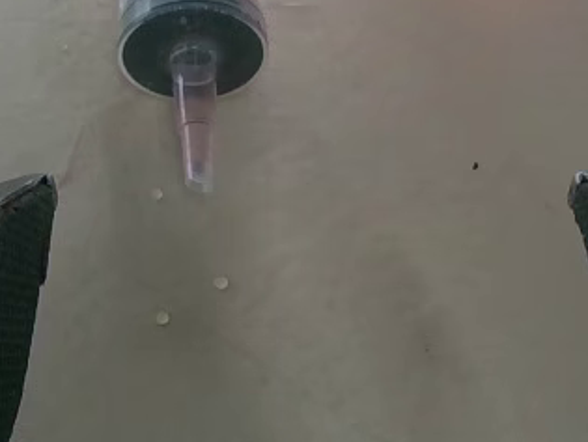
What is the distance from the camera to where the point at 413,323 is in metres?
0.164

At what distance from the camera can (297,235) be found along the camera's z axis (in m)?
0.171

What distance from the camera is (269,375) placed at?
15.4cm

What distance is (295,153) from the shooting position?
18.2cm

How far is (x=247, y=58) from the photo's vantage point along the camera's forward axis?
16.5 centimetres

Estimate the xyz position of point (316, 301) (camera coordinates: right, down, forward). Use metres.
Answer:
(0.005, 0.018, 0.164)

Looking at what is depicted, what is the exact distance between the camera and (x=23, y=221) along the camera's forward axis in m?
0.089

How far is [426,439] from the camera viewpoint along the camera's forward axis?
0.152 meters

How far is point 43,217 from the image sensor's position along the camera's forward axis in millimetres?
97

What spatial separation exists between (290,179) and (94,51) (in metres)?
0.062

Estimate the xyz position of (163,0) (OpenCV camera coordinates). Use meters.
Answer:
(-0.028, -0.047, 0.153)

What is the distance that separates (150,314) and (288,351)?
3.0 centimetres

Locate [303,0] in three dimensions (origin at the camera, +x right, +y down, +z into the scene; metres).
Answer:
(0.003, -0.064, 0.211)

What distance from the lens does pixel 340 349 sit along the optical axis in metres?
0.160
